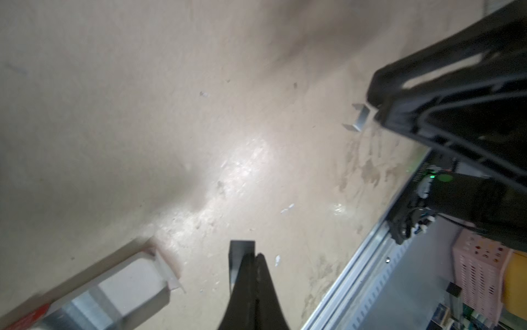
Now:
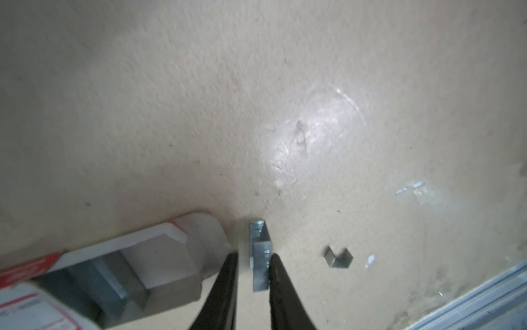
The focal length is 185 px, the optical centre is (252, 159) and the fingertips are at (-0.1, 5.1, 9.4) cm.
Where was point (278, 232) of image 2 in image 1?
[214, 252]
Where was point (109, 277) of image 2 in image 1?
[96, 309]
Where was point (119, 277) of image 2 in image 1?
[103, 308]
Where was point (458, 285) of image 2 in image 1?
[335, 265]
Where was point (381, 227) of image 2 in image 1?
[278, 235]
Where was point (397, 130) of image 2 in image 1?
[272, 178]
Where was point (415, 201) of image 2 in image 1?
[293, 215]
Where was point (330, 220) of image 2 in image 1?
[246, 236]
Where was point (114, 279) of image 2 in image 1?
[100, 310]
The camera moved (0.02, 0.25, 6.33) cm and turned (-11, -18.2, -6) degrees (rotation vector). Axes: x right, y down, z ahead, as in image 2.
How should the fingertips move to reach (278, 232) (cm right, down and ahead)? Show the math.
Same point in image 1: (214, 252)
Lens distortion: small, but non-square pixels can throw off triangulation
Estimated depth ≈ 9.4 cm
Right of the camera ≈ 1.3 cm
Down from the camera ≈ 3.5 cm
Offset = (right, down, depth) − fingertips = (1.3, 3.5, 9.4) − (-0.1, 5.1, 9.4) = (1.4, -1.6, 0.0) cm
Between the fingers? maybe
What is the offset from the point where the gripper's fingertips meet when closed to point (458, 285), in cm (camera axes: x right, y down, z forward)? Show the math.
Same point in image 1: (335, 265)
Lens distortion: small
Corrected for the turn = (335, 265) rotated by (11, 18.2, 6) degrees = (394, 250)
Disparity in x = 394 − 458 = -64 px
Pixels from centre = 394 − 252 = 142 px
Depth = (focal length × move right − pixels from centre × move ahead) ÷ disparity = (185 × 0.02 − 142 × 6.33) ÷ (-64) = (3.7 − 898.86) ÷ (-64) = -895.16 ÷ (-64) = 14.0 cm
Right of the camera ≈ 15.6 cm
Down from the camera ≈ 8.9 cm
Offset = (right, down, depth) − fingertips = (15.6, 8.9, 14.0) − (-0.1, 5.1, 9.4) = (15.7, 3.8, 4.6) cm
Between the fingers? no
